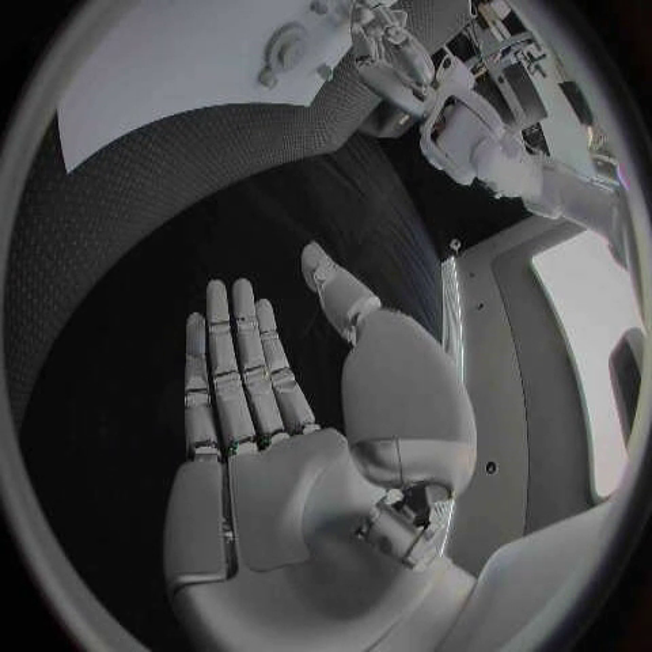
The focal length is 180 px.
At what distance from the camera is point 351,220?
1241 millimetres

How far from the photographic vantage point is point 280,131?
0.937ft

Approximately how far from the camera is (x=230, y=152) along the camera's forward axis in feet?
0.76

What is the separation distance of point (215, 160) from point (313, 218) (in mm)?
824

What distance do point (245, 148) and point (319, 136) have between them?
292 mm

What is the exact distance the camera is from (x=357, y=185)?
55.85 inches

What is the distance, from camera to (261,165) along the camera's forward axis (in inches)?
13.44

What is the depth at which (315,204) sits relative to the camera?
1.02 metres

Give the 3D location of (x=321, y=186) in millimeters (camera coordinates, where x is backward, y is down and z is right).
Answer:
(-1082, -730, 5)

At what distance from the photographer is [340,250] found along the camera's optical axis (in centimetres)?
109.8

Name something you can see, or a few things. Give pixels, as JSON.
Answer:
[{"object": "black table", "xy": [125, 262]}]

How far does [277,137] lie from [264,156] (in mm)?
45

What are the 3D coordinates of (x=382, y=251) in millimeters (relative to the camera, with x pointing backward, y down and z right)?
(-1484, -503, 535)

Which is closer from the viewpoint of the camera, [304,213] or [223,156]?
[223,156]

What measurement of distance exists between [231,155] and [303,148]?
27.4cm

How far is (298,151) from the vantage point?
1.372 feet
